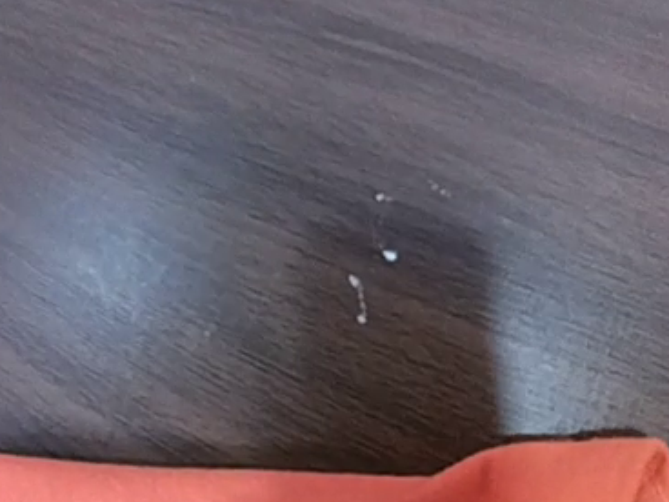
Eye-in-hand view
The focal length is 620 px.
### If I'm looking through this camera, how far away is the spot at <6, 10>? Answer in inches. Digits only.
5.9

### Find the distance between the spot at <377, 126> and the camera. Answer in inches. Digits only.
4.9

### The spot at <340, 410> vs the spot at <17, 164>, which is nearer the lens?
spot at <340, 410>

### Can you tell how far the spot at <588, 17> is from the camera? Answer in inches. Digits only.
4.8

### Tell me the distance from the viewpoint to the spot at <348, 468>. Answer in inches. Digits only.
4.4

